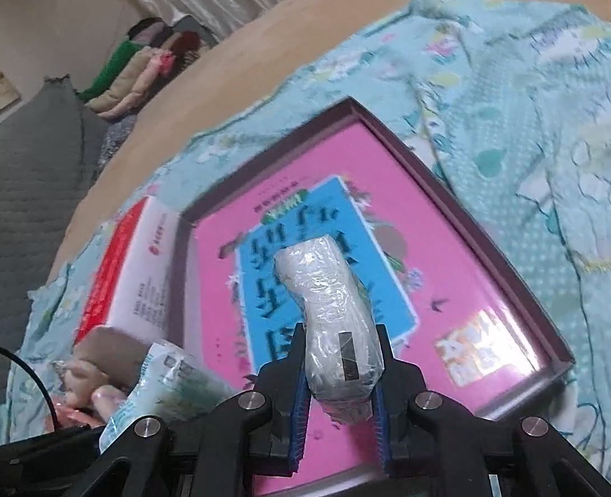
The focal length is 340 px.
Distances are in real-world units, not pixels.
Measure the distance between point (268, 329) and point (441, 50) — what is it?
1.150 ft

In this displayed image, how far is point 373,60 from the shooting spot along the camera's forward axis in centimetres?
41.4

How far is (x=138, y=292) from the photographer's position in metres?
0.265

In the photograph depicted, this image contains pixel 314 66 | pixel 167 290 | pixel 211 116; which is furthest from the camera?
pixel 211 116

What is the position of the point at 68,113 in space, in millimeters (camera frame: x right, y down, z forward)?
(-1243, -673, 1372)

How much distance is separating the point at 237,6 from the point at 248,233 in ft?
8.856

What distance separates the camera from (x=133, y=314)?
24.8 centimetres

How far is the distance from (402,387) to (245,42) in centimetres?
127.7

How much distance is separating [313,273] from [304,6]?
1.184 m

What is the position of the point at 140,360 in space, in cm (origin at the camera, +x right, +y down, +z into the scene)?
(-14.0, 9.3, 25.6)

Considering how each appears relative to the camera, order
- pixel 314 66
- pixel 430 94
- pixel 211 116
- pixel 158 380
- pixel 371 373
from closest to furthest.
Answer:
pixel 371 373 → pixel 158 380 → pixel 430 94 → pixel 314 66 → pixel 211 116

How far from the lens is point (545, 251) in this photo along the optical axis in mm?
157

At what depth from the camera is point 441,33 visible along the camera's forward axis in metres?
0.356

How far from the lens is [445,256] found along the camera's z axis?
0.631 ft

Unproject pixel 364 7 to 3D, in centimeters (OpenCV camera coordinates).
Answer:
(11.4, -52.1, 60.7)

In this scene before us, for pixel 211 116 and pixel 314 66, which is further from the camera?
pixel 211 116

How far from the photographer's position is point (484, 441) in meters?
0.061

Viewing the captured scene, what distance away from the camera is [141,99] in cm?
167.3

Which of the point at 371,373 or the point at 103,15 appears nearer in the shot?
the point at 371,373

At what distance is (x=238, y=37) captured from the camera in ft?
4.120

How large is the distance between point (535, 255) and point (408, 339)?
0.086m

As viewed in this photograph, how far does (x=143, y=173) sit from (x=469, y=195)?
0.721 m

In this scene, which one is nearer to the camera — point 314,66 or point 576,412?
point 576,412
